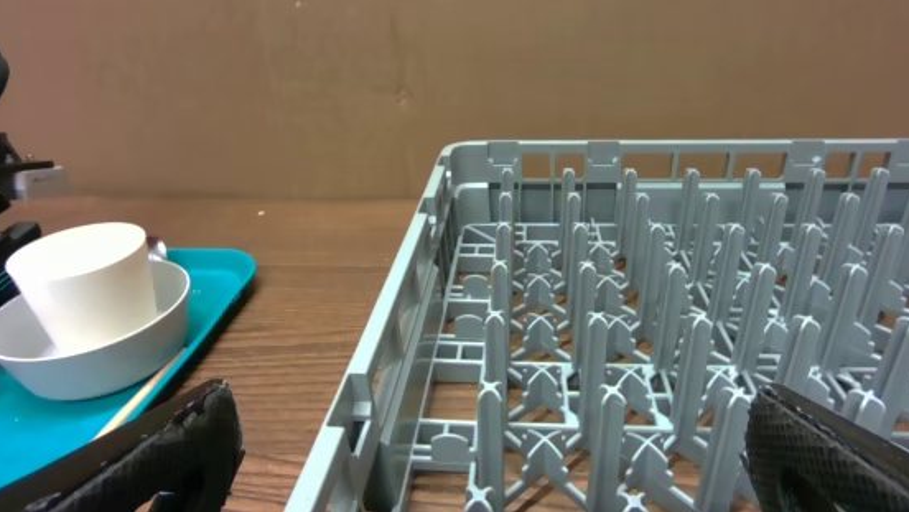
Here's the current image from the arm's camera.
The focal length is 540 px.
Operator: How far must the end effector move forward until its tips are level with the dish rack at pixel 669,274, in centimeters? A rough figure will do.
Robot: Around 21 centimeters to go.
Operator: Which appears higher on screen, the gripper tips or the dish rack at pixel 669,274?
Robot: The dish rack at pixel 669,274 is higher in the picture.
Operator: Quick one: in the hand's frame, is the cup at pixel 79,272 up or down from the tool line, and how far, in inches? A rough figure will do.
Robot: It's 4 inches down.
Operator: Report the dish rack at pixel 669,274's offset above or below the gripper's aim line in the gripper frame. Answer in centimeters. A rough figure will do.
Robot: The gripper should go 9 centimeters down.
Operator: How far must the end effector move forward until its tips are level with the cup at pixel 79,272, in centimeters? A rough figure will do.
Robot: Around 21 centimeters to go.
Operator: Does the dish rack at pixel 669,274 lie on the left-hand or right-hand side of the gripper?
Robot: Right, I think.
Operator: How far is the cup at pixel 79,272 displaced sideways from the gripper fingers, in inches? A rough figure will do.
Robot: My estimate is 10 inches left.
